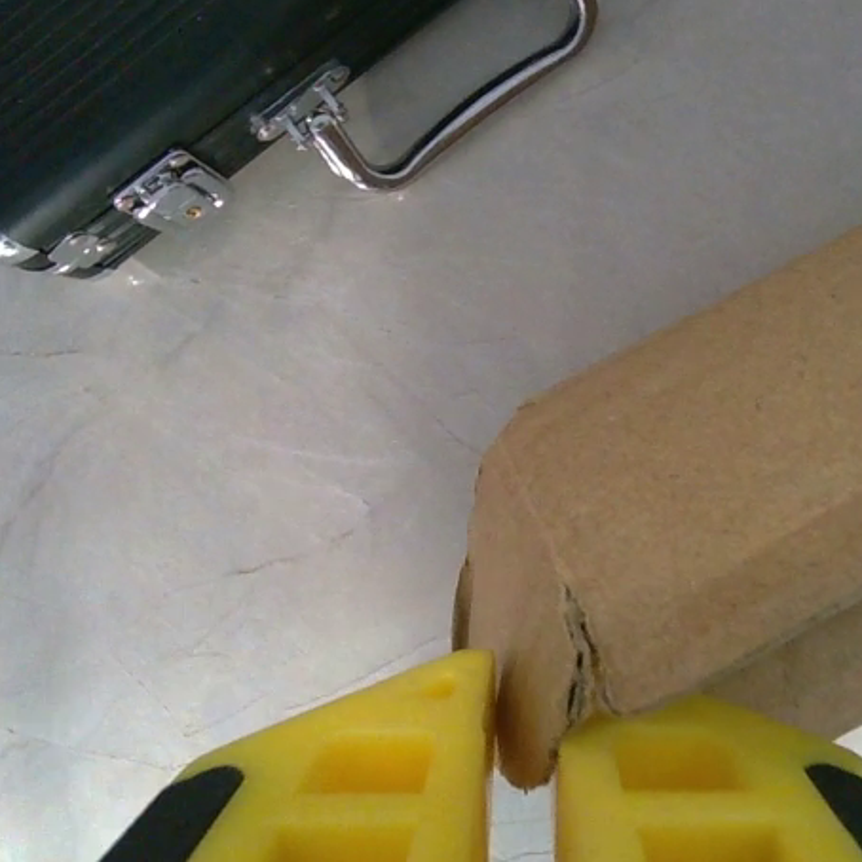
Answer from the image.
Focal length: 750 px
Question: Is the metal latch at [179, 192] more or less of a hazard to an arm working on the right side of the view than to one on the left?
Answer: less

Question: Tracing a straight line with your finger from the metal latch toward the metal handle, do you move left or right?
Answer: right

